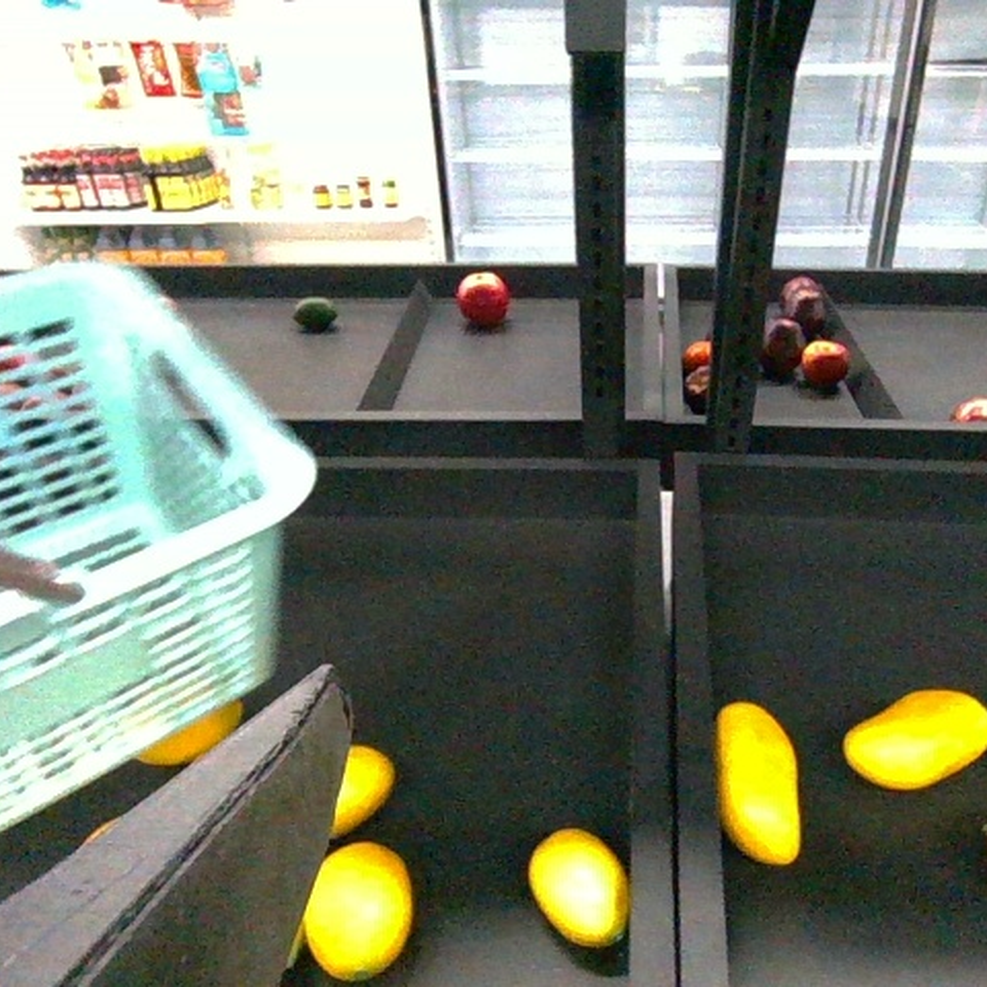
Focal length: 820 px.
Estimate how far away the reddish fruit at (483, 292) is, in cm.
145.4
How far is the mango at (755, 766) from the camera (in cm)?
59.5
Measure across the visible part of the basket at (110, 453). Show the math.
Physical size ≈ 32.7 cm
Edge pixels: (129, 272), (129, 757)
Size in pixels = 757 − 272 = 485 px
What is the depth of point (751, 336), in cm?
85.8
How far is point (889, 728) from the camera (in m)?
0.612
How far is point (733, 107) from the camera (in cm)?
75.4
